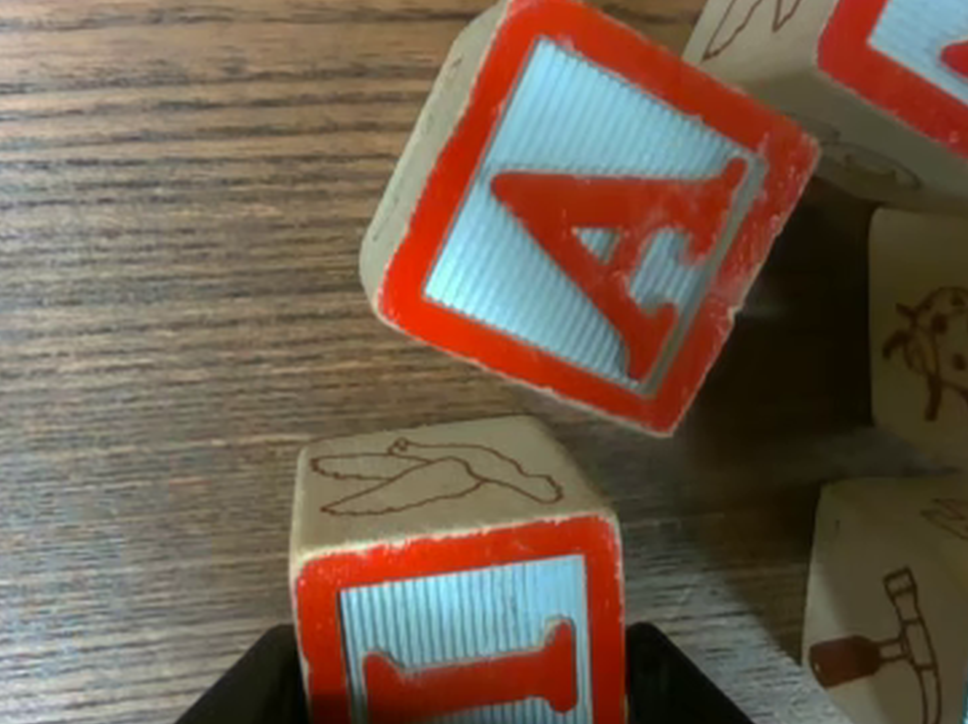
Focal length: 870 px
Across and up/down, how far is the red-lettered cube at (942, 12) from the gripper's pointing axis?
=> 40 millimeters right, 67 millimeters up.
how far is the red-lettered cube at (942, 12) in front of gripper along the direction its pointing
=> 7 millimeters.
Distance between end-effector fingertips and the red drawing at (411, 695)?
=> 16 millimeters.
